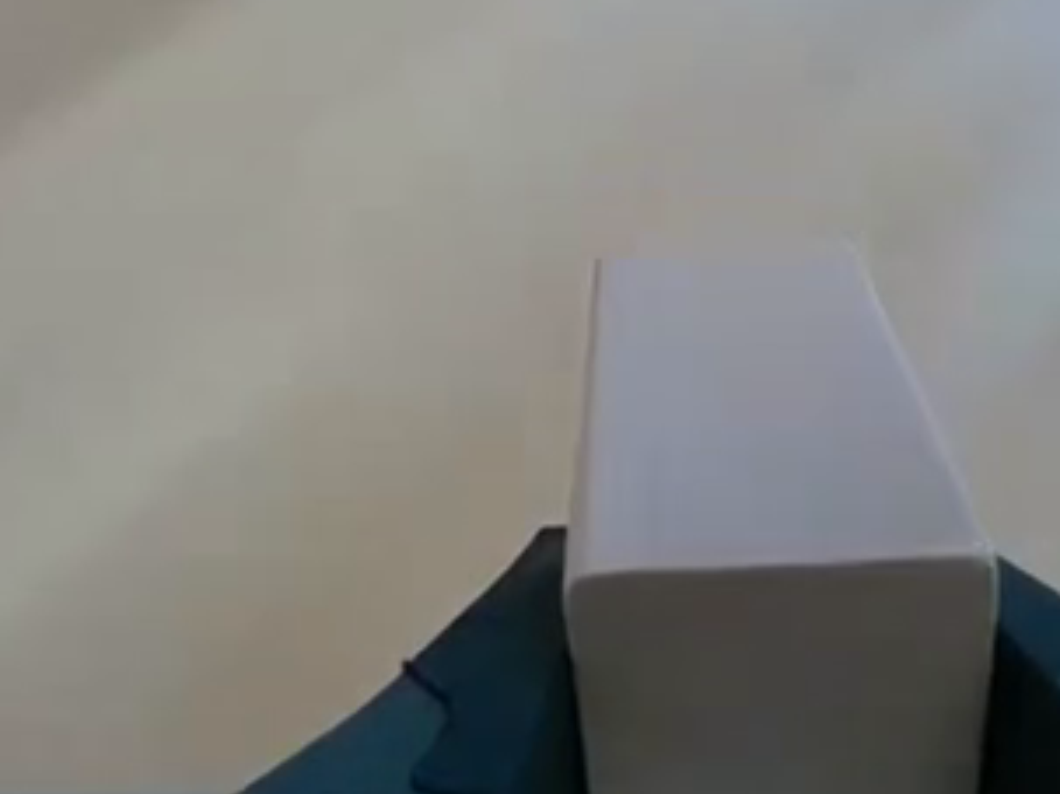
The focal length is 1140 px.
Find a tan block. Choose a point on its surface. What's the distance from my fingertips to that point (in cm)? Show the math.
Where the fingertips would meet: pixel (752, 596), depth ≈ 11.0 cm
Tan block: pixel (753, 526), depth ≈ 8.4 cm
Ahead = object depth - fingertip depth = 8.4 - 11.0 = -2.6 cm
Right of the fingertips ≈ -0.2 cm
Down from the fingertips ≈ -1.0 cm
Distance = sqrt(ahead^2 + right^2 + down^2) = sqrt((-2.6)^2 + (-0.2)^2 + (-1.0)^2) = 2.8 cm
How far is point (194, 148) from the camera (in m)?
0.308
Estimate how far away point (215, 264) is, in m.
0.305
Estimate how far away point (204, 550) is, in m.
0.292
